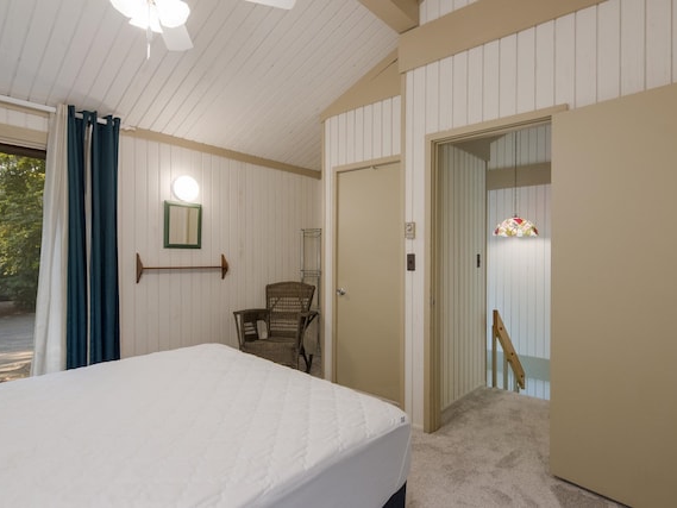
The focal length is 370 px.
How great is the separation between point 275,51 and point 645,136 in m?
2.51

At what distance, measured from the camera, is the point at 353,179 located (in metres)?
3.37

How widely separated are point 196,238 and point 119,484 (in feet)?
9.12

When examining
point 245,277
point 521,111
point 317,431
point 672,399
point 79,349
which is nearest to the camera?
point 317,431

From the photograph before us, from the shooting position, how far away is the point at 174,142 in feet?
11.3

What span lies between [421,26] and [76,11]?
7.28ft

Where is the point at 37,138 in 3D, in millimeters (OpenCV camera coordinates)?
(-2170, -833, 2746)

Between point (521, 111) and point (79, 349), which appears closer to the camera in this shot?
point (521, 111)

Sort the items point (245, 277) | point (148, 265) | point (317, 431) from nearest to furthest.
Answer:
point (317, 431) → point (148, 265) → point (245, 277)

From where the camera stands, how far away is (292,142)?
4053 mm

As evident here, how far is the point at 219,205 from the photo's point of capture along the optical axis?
3.81 m

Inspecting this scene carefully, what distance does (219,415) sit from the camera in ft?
4.82

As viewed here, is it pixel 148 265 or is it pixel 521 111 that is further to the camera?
pixel 148 265

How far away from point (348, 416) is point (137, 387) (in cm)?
101

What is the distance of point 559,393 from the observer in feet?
6.61

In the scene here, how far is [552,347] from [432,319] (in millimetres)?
805

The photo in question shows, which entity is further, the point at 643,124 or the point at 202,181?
the point at 202,181

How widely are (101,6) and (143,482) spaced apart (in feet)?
8.54

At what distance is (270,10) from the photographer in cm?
260

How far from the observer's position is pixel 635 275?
5.78ft

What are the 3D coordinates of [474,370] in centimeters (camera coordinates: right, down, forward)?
(126, 108, 341)

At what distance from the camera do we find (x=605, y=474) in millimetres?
1863

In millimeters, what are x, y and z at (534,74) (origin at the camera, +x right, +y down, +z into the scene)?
(1171, -1070, 2176)
